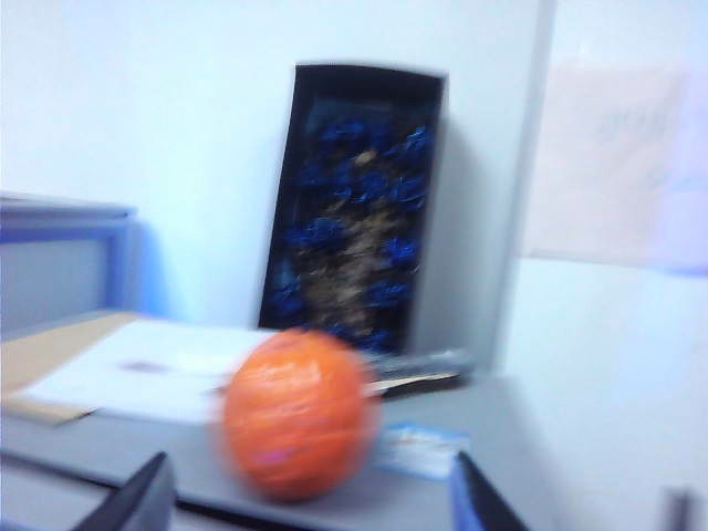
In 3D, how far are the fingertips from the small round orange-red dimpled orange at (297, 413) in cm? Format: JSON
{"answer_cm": 12.6}
